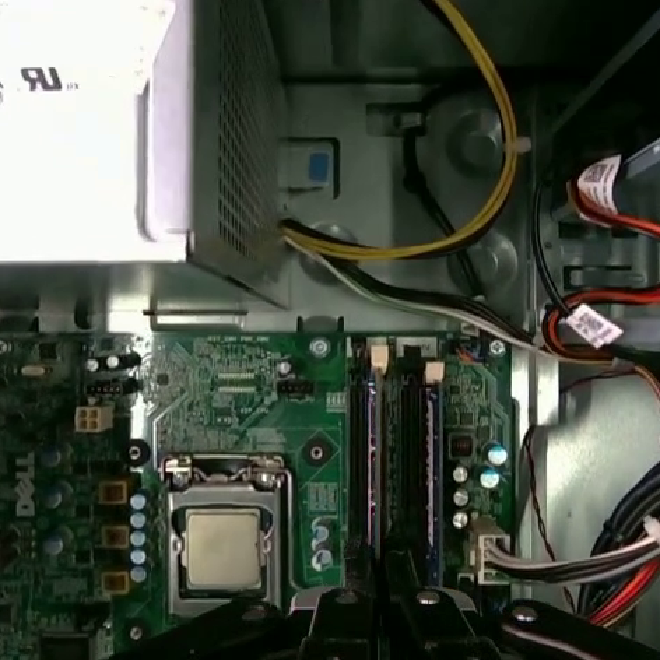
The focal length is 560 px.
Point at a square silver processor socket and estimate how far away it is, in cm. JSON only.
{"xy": [221, 558], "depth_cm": 22.2}
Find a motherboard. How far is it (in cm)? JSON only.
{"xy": [122, 485], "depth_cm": 22.0}
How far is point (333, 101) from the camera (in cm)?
23.9
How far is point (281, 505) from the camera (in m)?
0.225
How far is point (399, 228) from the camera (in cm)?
23.7
